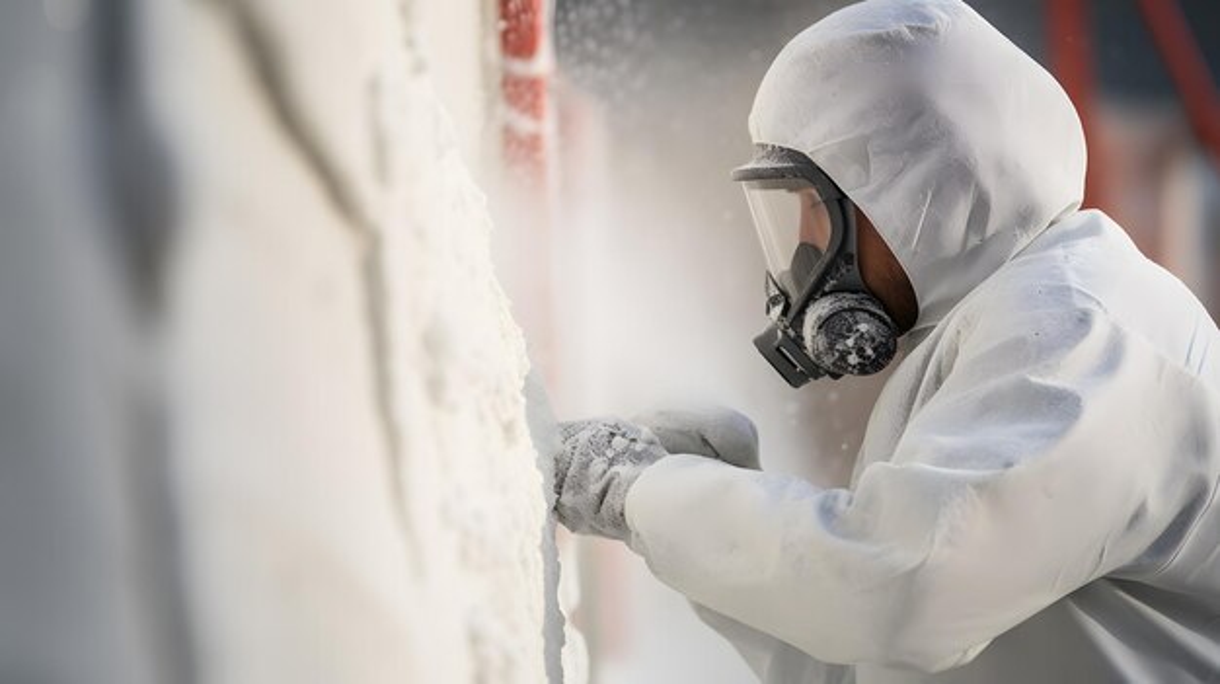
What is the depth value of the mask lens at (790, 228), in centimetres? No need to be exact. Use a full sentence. The z-distance from the camera to the mask lens at (790, 228) is 194 cm.
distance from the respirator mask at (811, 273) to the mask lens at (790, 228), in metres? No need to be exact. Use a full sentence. The mask lens at (790, 228) lies at a distance from the respirator mask at (811, 273) of about 0.05 m.
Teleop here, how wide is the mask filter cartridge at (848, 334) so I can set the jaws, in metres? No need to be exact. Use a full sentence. The mask filter cartridge at (848, 334) has a width of 0.08 m.
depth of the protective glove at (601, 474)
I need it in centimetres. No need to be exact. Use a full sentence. From the viewpoint of this photo, the protective glove at (601, 474) is 173 cm away.
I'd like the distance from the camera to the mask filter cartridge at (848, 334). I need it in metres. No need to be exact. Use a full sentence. In camera coordinates, the mask filter cartridge at (848, 334) has a depth of 1.89 m.
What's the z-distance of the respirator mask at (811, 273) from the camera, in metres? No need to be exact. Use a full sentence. Relative to the camera, the respirator mask at (811, 273) sits at a depth of 1.92 m.
